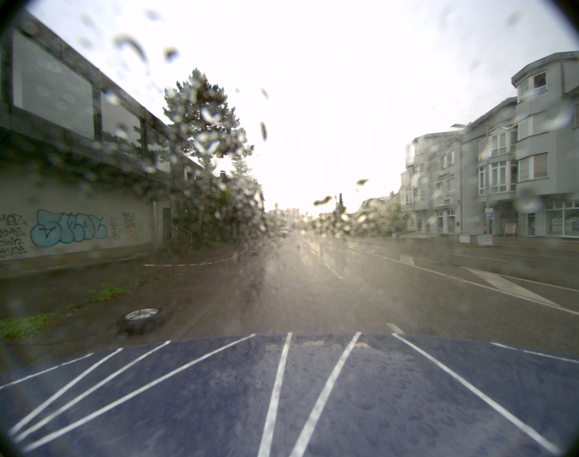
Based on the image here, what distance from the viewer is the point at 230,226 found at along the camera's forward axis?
22477 millimetres

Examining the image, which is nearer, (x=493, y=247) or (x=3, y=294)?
(x=3, y=294)

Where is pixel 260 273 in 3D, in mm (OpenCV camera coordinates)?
(-1165, 1664, 7920)

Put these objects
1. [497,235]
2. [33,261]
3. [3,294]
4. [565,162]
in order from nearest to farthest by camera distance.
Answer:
[3,294], [33,261], [565,162], [497,235]

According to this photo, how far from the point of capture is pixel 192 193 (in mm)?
16920

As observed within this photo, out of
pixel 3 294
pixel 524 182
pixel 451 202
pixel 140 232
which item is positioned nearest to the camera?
pixel 3 294

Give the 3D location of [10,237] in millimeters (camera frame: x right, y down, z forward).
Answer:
(-8364, 201, 6066)

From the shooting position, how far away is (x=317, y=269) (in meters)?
8.60

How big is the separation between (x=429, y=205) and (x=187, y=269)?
26818 millimetres

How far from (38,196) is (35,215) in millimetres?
641

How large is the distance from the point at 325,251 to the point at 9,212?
14234 millimetres

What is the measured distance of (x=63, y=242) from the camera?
745 cm

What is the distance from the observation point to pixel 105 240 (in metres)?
9.19

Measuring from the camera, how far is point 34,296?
15.6 ft

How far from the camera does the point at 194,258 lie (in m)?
11.6

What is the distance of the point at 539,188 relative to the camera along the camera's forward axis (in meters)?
13.8

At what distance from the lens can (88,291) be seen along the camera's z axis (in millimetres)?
5204

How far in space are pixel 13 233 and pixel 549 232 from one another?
3066 cm

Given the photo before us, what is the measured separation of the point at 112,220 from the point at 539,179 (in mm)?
25809

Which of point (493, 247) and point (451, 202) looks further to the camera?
point (451, 202)

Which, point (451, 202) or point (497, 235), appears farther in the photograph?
point (451, 202)

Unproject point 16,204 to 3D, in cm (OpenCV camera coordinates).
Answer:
(-840, -80, 624)

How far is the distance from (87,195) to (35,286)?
4.44 m
